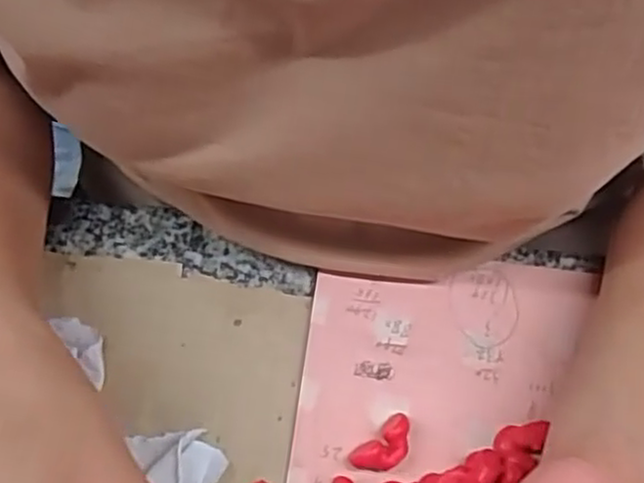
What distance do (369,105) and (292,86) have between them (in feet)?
0.10

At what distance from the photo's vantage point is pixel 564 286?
0.36 m

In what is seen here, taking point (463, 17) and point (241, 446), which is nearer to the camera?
point (463, 17)

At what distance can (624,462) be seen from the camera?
0.24 meters

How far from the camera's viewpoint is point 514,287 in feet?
1.18

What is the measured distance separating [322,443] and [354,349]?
0.05 meters

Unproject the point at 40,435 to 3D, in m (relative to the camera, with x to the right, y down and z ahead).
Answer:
(-0.095, 0.065, 0.242)

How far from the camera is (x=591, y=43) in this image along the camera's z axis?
0.737 ft

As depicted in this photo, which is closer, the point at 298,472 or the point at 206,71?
the point at 206,71

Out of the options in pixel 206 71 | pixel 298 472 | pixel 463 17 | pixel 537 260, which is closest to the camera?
pixel 463 17

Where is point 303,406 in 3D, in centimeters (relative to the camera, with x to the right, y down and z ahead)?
(-0.9, 7.6, 33.3)

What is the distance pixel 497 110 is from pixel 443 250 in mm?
116

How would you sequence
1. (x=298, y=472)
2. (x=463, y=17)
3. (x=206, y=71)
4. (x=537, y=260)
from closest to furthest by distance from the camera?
(x=463, y=17), (x=206, y=71), (x=298, y=472), (x=537, y=260)

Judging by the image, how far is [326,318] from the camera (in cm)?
34.9

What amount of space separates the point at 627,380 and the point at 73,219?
0.28 meters

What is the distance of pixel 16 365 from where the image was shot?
0.26 metres

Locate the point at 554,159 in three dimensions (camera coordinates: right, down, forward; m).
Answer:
(0.083, -0.029, 0.258)

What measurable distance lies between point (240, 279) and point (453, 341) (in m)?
0.11

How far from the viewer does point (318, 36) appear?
247 millimetres

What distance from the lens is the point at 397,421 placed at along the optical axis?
0.33 metres

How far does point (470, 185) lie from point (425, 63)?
0.05 m

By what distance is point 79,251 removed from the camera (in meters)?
0.37

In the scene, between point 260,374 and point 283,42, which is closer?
point 283,42
